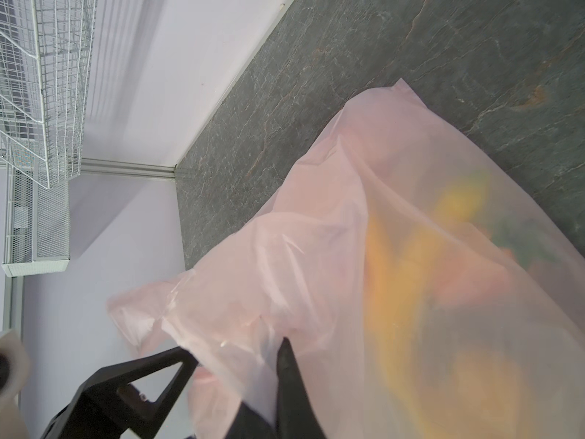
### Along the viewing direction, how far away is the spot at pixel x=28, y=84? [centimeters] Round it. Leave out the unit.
42

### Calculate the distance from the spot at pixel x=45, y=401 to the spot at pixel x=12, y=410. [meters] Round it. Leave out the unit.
0.66

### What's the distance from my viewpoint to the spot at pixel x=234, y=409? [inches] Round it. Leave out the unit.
6

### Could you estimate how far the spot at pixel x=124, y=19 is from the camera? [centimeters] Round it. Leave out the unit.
38

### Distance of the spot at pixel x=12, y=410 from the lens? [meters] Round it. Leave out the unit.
0.12

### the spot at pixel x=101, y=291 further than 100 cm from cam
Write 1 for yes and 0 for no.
0

